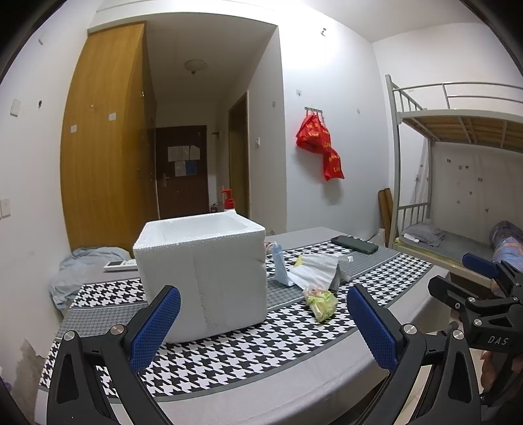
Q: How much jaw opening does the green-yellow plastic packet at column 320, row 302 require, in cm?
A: 4.7 centimeters.
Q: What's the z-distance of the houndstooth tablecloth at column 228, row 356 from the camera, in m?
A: 0.238 meters.
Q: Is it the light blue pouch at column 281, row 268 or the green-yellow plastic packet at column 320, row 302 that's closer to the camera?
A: The green-yellow plastic packet.
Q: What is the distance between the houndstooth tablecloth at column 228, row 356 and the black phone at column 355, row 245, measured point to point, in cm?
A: 52.6 centimeters.
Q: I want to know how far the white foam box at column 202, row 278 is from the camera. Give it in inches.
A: 9.7 inches.
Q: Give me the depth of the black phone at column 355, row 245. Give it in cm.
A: 61.1 centimeters.
